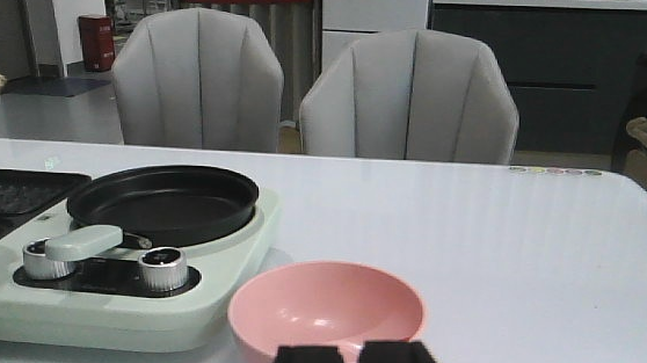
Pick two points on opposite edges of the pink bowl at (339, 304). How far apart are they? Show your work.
Real span ≈ 12.9 cm
Opposite edges: (231, 323), (425, 313)
Span in pixels = √((425 - 231)² + (323 - 313)²) = 194 px
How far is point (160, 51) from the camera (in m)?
1.718
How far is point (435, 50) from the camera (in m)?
1.316
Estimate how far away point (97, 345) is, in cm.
39.4
